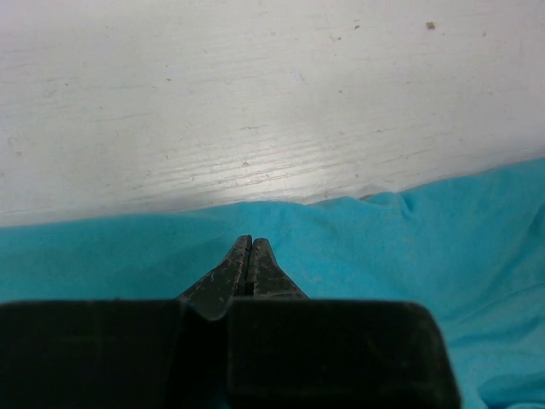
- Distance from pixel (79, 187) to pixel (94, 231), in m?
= 0.027
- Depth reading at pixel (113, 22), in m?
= 0.188
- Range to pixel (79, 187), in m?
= 0.184
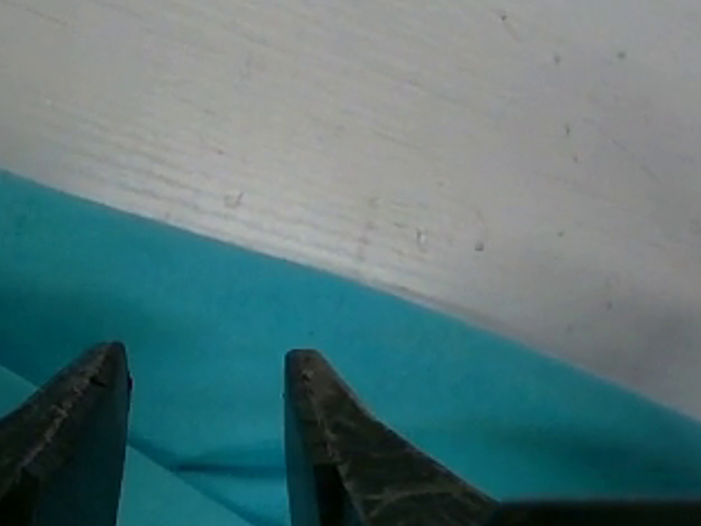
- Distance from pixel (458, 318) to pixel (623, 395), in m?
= 0.053
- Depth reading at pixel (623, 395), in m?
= 0.249
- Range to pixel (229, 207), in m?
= 0.213
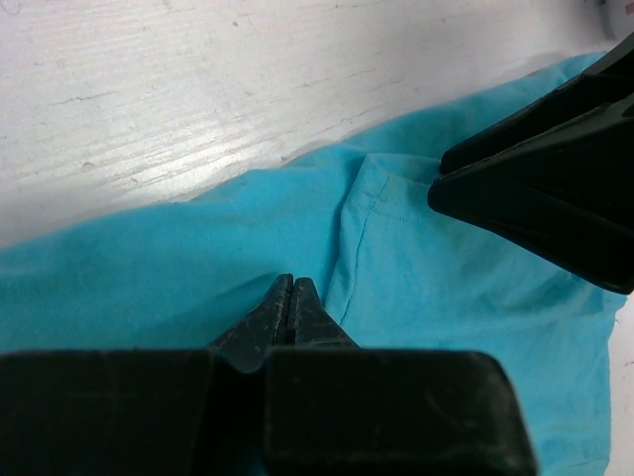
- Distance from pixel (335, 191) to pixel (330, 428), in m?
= 0.138
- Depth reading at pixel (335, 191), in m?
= 0.164
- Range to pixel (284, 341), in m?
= 0.090
